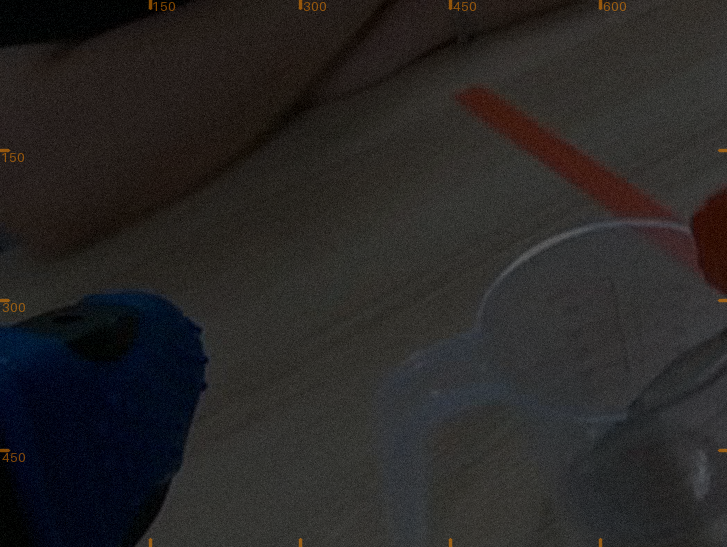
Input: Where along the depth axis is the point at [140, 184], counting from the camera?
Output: 0.62m.
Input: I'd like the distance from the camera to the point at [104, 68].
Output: 0.58m.
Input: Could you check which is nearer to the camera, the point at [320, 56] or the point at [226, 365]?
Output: The point at [226, 365].
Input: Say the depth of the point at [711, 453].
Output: 0.34m.
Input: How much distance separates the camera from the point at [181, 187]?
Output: 0.64m.
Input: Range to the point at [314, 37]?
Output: 0.65m.
